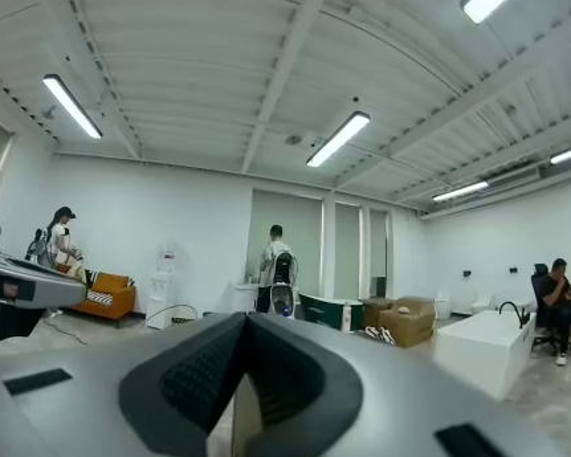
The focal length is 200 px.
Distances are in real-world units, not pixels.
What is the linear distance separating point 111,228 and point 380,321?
15.482 feet

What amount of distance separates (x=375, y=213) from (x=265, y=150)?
3095mm

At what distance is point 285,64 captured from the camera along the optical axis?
1301 millimetres

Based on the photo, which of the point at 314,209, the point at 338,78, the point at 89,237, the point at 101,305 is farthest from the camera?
the point at 314,209

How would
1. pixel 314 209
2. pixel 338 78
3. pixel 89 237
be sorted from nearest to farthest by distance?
pixel 338 78
pixel 89 237
pixel 314 209

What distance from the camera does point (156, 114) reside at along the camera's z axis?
1.930m

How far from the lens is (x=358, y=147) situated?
2472 mm

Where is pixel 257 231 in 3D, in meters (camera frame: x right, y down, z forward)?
(-0.501, 0.050, 3.561)

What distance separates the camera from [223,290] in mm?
3095

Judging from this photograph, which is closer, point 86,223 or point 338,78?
point 338,78

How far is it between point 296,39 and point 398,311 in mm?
3712

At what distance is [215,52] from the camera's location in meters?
1.268

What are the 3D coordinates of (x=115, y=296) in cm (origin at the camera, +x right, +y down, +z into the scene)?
(-218.3, 94.8, 197.5)

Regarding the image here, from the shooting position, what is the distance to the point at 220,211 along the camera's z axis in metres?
3.280

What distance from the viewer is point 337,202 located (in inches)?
165.33

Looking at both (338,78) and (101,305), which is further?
(101,305)

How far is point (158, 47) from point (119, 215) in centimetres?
269.7

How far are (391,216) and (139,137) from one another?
17.783ft

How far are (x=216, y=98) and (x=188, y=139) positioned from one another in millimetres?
1046

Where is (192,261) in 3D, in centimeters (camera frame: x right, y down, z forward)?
(-149.7, 56.3, 298.3)

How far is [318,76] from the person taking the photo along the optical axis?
158.7 centimetres

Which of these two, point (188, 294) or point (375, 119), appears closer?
point (375, 119)

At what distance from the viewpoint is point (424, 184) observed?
3616 millimetres
